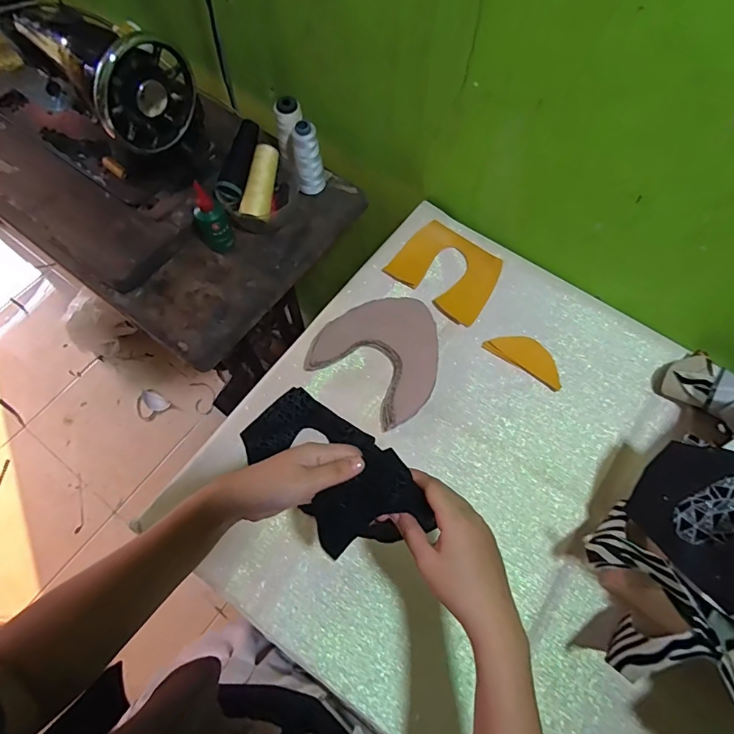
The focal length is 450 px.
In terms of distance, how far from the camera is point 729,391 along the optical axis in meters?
0.512

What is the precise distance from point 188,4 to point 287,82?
0.191 metres

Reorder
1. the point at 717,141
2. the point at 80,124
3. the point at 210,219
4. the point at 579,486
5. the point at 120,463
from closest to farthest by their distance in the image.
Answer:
1. the point at 717,141
2. the point at 579,486
3. the point at 210,219
4. the point at 80,124
5. the point at 120,463

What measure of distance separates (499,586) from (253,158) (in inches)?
24.78

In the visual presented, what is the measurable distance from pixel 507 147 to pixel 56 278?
1.543 metres

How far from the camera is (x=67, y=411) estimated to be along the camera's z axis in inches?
52.53

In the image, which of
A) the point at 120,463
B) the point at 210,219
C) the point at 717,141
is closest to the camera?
the point at 717,141

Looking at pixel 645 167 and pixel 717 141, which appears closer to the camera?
pixel 717 141

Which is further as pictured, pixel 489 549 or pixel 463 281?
pixel 463 281

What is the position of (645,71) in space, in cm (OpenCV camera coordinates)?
(25.7, -27.3, 41.8)

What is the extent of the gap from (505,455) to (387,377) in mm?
181

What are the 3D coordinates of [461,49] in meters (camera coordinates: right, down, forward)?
(0.105, -0.354, 0.503)

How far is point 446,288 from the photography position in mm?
662

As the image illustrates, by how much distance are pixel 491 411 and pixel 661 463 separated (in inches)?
7.63

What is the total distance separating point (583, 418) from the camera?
0.587 metres

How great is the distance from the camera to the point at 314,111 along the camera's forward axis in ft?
2.519

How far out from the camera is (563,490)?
0.553m

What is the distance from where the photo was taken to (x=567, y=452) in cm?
57.3

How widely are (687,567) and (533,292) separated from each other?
0.384 m

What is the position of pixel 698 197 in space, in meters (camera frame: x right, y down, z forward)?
(0.342, -0.175, 0.466)

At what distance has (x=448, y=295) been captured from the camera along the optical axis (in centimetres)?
65.7

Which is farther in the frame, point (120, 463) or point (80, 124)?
point (120, 463)

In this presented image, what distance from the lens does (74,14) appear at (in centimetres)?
55.3
